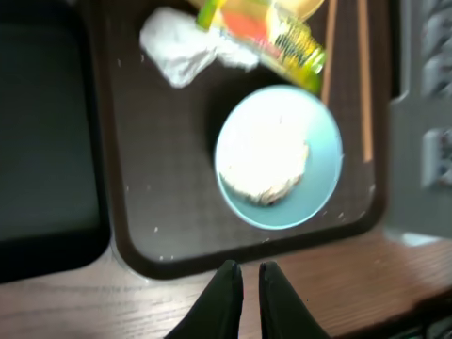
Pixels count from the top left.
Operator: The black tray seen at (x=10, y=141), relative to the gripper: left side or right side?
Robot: left
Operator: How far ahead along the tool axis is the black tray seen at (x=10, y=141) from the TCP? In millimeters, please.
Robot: 137
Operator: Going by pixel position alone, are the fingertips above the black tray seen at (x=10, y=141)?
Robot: no
